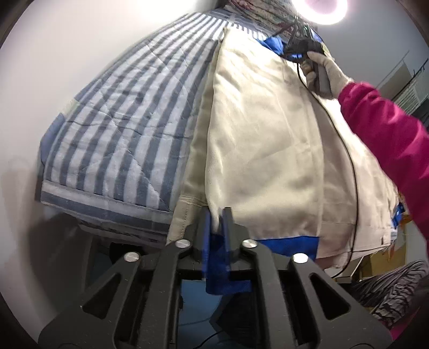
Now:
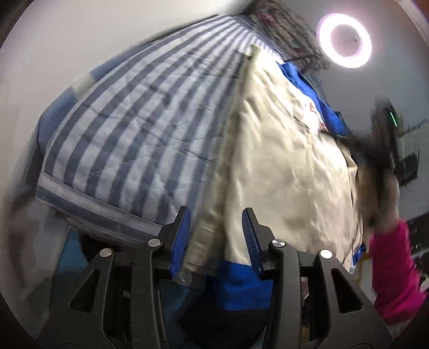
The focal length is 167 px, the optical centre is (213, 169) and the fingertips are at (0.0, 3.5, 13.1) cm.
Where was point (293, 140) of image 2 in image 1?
[286, 102]
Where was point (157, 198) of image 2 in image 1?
[135, 181]
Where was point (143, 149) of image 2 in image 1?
[121, 142]
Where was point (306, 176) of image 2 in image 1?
[308, 134]
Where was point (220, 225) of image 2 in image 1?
[202, 196]
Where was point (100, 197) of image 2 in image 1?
[88, 189]
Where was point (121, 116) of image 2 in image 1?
[100, 122]
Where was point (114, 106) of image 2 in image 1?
[94, 115]
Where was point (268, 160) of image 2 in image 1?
[254, 124]
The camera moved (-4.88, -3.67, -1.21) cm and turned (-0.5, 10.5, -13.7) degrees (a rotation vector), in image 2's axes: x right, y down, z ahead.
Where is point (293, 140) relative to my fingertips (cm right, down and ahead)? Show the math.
Same point in image 1: (286, 102)
Lens distortion: too large to triangulate
Depth by eye: about 29.4 cm
Right of the camera: about 15.5 cm
Down from the camera: about -5.6 cm
Offset = (right, down, depth) - fingertips = (15.5, -5.6, 29.4) - (0.0, 3.5, 13.1) = (15.5, -9.1, 16.3) cm
Would the fingertips close on that exact spot? no
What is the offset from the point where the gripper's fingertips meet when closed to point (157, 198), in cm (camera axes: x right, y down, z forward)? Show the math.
Same point in image 1: (135, 181)
Lens distortion: too large to triangulate
Depth by eye: about 14.1 cm
Right of the camera: about -5.0 cm
Down from the camera: about 2.6 cm
Offset = (right, down, depth) - fingertips = (-5.0, 2.6, 14.1) - (0.0, 3.5, 13.1) = (-5.0, -0.9, 1.0) cm
Would the fingertips close on that exact spot? maybe
